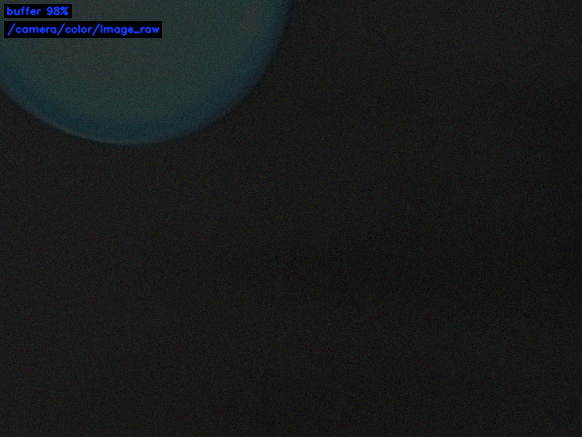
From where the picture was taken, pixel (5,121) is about 53.3 cm away.
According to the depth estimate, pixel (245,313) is 58.5 cm from the camera.
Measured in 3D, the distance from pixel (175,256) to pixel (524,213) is 22.9 cm.
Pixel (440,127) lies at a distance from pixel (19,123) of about 26.5 cm.
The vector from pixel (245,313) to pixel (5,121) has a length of 20.0 cm.
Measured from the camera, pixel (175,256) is 56.9 cm away.
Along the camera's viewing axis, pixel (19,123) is 53.5 cm out.
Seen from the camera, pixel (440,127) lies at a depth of 57.7 cm.
